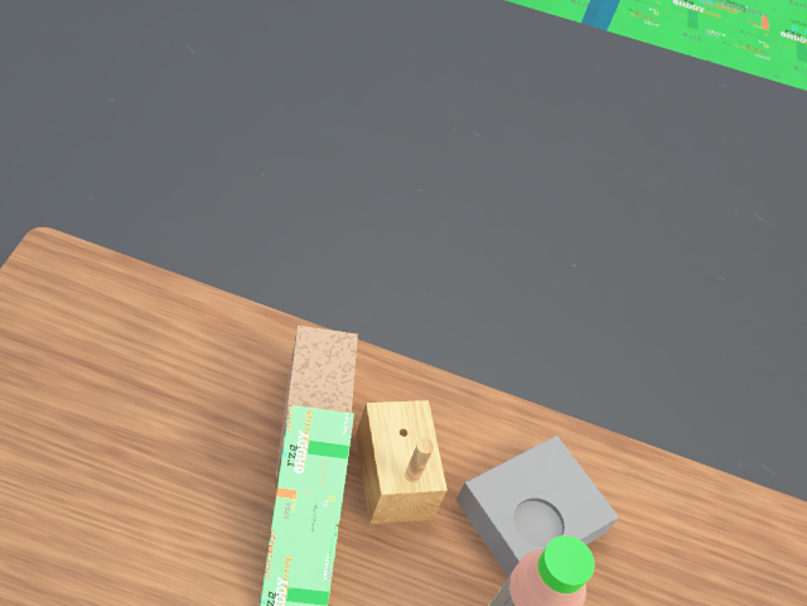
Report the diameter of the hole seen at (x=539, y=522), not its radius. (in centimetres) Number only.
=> 3.7
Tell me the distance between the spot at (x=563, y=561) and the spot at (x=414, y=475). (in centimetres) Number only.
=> 12.4
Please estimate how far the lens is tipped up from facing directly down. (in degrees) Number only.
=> 39
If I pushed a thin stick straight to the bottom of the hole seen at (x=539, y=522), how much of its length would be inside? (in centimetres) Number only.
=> 0.5
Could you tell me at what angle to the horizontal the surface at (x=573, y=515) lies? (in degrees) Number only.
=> 0
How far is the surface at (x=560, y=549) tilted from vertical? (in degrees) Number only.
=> 90
